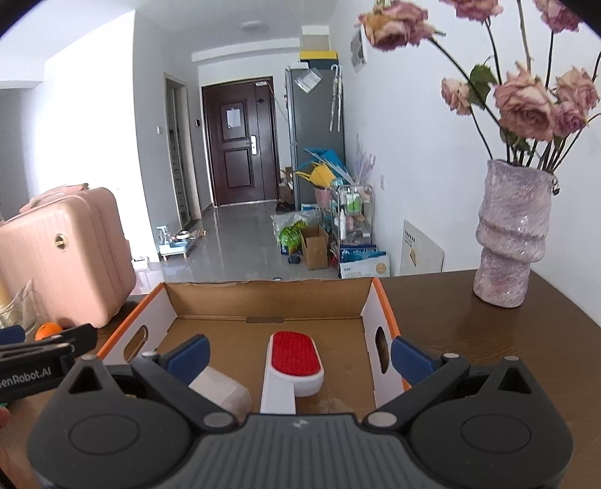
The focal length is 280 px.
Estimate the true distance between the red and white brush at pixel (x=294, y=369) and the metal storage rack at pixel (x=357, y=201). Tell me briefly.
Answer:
I'd say 1660 mm.
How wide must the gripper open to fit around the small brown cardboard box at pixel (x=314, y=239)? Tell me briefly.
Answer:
About 201 mm.
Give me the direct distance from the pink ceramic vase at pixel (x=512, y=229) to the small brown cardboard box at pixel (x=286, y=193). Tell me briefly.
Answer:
Best guess: 3926 mm.
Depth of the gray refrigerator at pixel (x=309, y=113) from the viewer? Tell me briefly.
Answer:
Roughly 2473 mm from the viewpoint.
